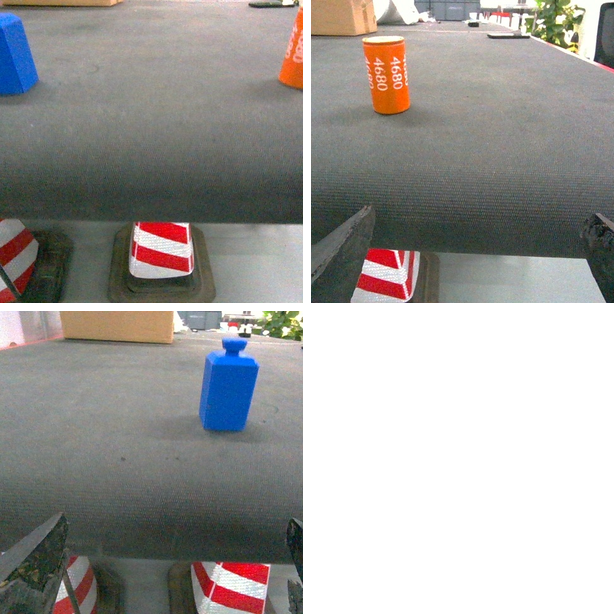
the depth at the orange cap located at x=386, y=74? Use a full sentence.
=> The camera is separated from the orange cap located at x=386, y=74 by 28.1 centimeters.
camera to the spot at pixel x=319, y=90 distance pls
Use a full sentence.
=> Relative to the camera, the spot at pixel x=319, y=90 sits at a depth of 38.5 centimeters.
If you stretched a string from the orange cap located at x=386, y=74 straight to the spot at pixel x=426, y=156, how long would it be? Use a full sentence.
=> The 3D distance between the orange cap located at x=386, y=74 and the spot at pixel x=426, y=156 comes to 11.8 centimeters.
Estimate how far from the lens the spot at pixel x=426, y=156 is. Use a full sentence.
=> From the lens, the spot at pixel x=426, y=156 is about 22.8 centimeters away.
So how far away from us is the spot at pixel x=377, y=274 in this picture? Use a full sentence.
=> Looking through the camera, the spot at pixel x=377, y=274 is about 67.1 centimeters away.
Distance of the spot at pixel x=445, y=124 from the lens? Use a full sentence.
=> Looking through the camera, the spot at pixel x=445, y=124 is about 28.6 centimeters away.
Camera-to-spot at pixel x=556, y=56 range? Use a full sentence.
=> The camera is separated from the spot at pixel x=556, y=56 by 72.2 centimeters.
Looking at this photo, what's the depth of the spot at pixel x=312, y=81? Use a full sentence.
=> The spot at pixel x=312, y=81 is at a depth of 43.3 centimeters.
